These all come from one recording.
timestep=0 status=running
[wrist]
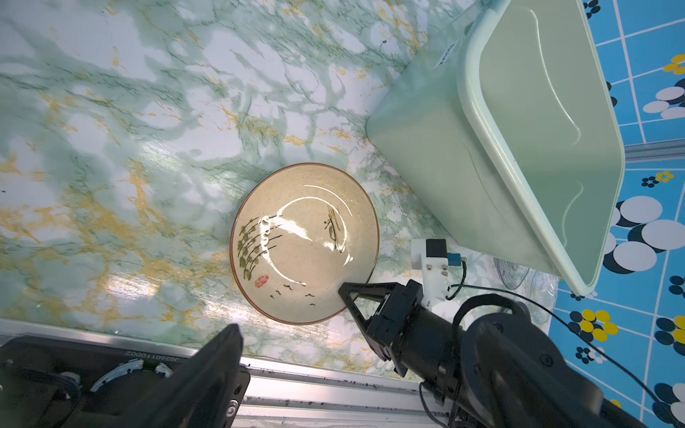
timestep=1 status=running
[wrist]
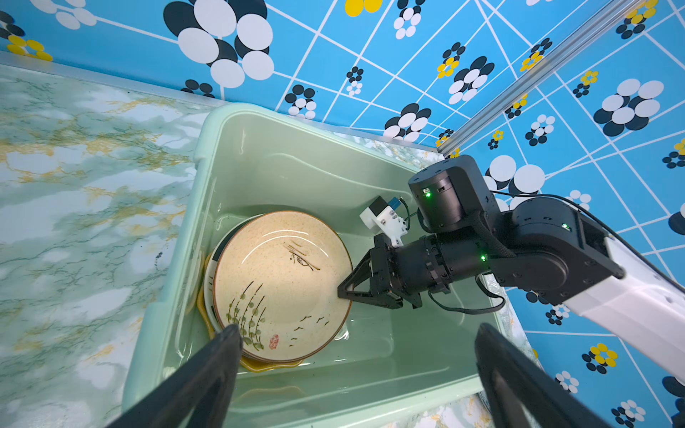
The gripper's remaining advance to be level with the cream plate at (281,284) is 183mm.
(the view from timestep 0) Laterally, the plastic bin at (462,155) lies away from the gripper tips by 111mm to the right.
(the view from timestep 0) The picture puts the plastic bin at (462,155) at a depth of 246mm.
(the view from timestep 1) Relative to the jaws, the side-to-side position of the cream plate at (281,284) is 100mm to the left.
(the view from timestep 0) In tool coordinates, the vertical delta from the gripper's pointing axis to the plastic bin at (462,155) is 16mm up.
